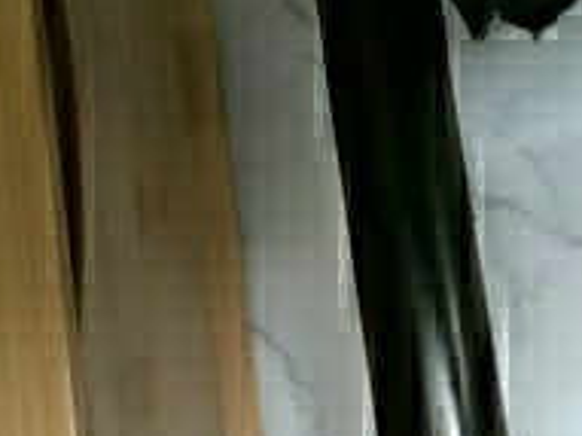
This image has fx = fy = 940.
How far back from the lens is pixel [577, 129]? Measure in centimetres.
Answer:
22.4 centimetres
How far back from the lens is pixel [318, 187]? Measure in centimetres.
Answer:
23.1 centimetres
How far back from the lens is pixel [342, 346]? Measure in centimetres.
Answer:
22.7 centimetres
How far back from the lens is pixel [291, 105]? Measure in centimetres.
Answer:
23.4 centimetres
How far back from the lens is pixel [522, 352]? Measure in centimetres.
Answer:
22.2 centimetres
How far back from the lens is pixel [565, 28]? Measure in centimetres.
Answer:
22.7 centimetres
